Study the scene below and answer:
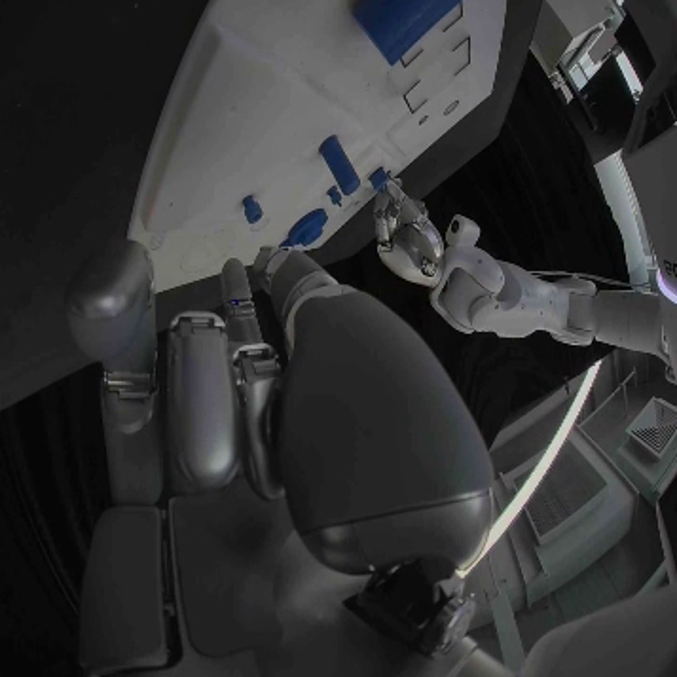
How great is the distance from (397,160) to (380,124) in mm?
112

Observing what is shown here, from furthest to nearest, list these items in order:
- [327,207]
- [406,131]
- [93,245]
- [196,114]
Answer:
[327,207]
[406,131]
[93,245]
[196,114]

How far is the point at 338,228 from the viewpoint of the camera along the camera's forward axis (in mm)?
463

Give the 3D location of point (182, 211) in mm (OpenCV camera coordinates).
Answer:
(-97, -64, 132)

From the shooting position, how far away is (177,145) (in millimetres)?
91

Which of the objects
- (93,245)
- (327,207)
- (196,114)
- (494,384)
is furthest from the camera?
(494,384)

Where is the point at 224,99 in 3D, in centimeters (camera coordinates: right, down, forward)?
(-5.0, -8.9, 8.8)

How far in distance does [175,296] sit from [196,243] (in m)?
0.10

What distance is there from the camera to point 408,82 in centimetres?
15.2

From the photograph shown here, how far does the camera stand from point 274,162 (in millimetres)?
155

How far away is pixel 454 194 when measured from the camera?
1264 millimetres

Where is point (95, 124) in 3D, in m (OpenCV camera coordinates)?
(-0.107, -0.078, 0.063)

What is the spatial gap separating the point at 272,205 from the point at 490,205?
1.54 m

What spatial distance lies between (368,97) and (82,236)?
0.750ft

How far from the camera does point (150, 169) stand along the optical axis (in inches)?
4.04

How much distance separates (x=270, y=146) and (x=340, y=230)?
1.245ft

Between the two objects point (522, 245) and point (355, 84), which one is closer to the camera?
point (355, 84)

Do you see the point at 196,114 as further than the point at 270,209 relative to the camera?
No

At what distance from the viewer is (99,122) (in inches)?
2.51

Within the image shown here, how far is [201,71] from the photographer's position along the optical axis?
7.3 centimetres

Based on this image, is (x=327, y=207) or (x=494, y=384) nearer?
(x=327, y=207)

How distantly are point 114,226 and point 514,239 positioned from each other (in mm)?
1790

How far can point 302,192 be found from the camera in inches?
8.64
